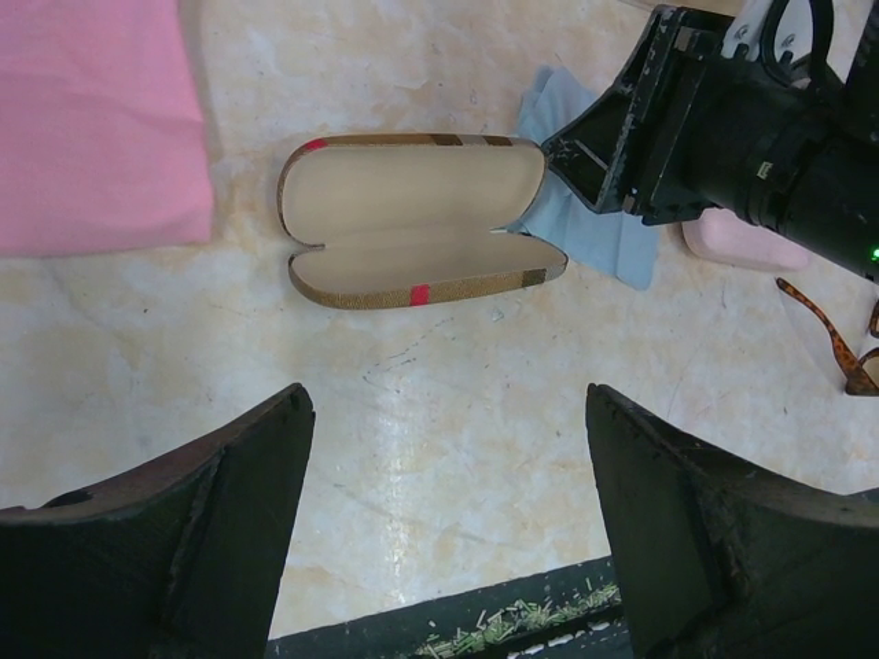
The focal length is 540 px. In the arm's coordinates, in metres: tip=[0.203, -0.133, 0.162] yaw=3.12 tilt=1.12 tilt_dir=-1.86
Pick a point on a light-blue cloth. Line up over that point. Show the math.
Light-blue cloth: at (611, 243)
Where the gripper would land: (317, 414)
Error right in the image ≈ 0.213 m
Error up in the image ≈ 0.127 m
Image right, in the arm's axes = (cos(yaw), sin(yaw)) = (cos(3.12), sin(3.12)) = (-1.000, 0.022)
Image up, in the arm's axes = (-sin(yaw), cos(yaw)) = (-0.022, -1.000)
Move = error right × image right + error up × image up = 0.213 × (-1.000, 0.022) + 0.127 × (-0.022, -1.000) = (-0.216, -0.122) m
Goal = tip + move = (0.203, -0.133) + (-0.216, -0.122) = (-0.013, -0.255) m
Distance to move = √((-0.216)² + (-0.122)²) = 0.248 m
Lined up before moving (within 0.02 m)? 0.248 ≥ 0.02, so no
